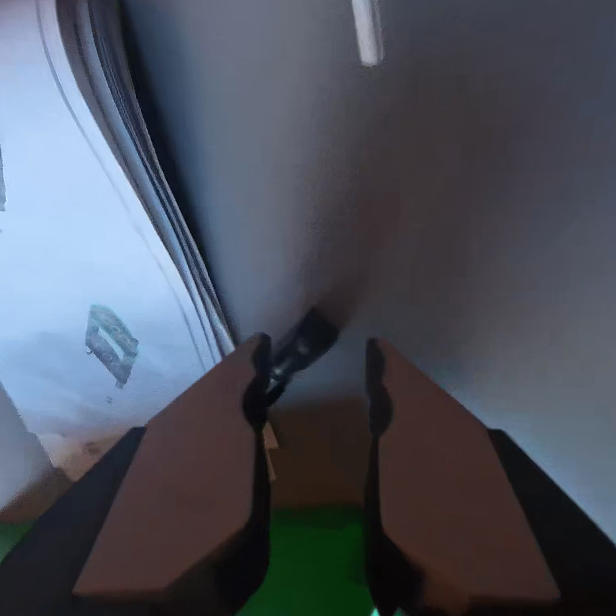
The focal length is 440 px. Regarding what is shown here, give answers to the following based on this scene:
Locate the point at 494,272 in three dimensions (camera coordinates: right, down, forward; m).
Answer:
(0.064, -0.010, 0.152)

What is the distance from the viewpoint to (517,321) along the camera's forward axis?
0.508ft

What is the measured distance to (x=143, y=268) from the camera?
170 mm

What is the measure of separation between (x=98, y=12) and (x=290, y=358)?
0.120 metres

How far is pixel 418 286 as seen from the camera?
16.0cm

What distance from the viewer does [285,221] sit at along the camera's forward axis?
16.6 centimetres

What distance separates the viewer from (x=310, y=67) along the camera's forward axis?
0.150m

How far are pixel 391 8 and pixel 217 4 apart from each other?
53 millimetres

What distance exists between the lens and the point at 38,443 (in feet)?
0.784

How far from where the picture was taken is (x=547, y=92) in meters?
0.136

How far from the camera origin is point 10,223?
0.168 meters

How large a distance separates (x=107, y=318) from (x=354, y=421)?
113mm

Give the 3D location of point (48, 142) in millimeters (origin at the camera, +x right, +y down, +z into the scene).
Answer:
(-78, -47, 145)

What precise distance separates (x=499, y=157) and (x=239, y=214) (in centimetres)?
8.9

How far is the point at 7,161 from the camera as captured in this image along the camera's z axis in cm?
15.2

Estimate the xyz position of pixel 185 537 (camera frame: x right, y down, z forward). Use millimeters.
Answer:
(-20, 38, 66)
